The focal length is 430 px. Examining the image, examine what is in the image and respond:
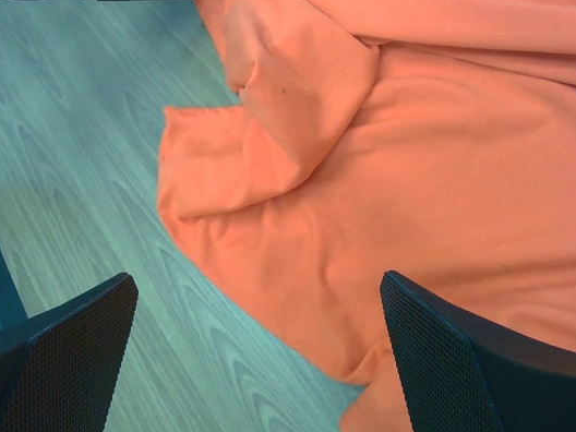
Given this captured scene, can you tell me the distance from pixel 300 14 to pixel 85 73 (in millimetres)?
273

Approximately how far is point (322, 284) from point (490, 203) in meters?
0.128

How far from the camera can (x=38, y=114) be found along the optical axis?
1.669ft

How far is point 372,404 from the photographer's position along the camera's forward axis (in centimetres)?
29.7

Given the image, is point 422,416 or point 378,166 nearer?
point 422,416

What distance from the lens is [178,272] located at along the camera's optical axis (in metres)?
0.383

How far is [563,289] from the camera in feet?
0.871

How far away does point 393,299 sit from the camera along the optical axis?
140mm

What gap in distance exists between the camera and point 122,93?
454mm

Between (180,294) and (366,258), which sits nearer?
(366,258)

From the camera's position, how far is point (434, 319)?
0.338 ft

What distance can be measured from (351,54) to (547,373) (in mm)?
315

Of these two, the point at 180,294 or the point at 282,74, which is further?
the point at 180,294

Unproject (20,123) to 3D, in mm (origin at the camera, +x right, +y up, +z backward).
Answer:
(-333, 115, -522)

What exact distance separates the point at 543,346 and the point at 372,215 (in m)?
0.238

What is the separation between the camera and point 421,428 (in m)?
0.113

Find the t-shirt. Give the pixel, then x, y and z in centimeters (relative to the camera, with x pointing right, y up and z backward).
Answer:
(444,158), at (11.0, 4.0, -30.8)

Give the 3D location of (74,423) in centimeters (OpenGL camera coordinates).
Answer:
(-5.3, -5.1, -10.2)
